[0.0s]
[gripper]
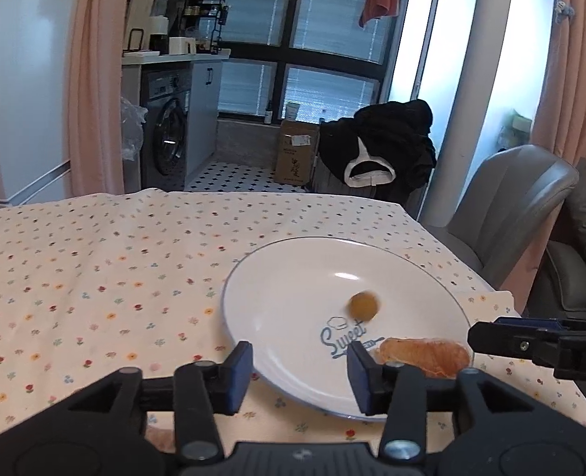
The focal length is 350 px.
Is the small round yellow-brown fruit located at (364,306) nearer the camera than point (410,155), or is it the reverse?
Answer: the small round yellow-brown fruit located at (364,306)
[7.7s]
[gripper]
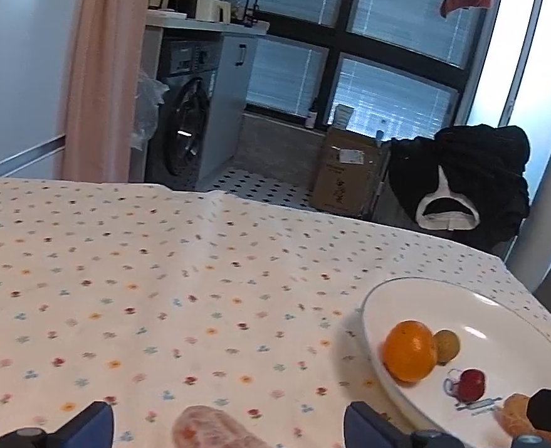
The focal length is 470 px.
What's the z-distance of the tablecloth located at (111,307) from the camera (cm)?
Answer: around 32.0 cm
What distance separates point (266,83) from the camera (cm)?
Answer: around 286.1 cm
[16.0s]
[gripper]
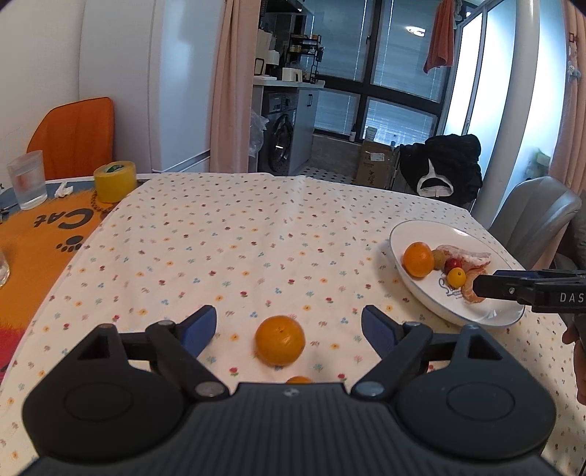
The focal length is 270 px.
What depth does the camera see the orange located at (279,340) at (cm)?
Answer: around 19.2 cm
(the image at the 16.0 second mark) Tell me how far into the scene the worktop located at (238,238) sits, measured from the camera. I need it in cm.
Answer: around 34.5 cm
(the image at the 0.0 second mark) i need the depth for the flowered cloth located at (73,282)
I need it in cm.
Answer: around 28.4 cm
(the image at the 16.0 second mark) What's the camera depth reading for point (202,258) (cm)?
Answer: around 30.0 cm
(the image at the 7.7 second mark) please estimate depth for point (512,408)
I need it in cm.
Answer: around 29.0 cm
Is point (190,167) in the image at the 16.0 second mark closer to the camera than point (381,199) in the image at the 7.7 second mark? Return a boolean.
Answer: true
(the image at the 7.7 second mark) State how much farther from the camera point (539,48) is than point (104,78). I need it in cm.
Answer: around 46.4 cm
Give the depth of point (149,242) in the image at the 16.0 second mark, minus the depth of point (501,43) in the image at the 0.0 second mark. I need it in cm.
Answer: -60.6 cm
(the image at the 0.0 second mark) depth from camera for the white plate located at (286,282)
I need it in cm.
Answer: around 31.0 cm
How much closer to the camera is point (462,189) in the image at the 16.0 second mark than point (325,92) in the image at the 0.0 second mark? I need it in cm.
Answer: 155.2 cm
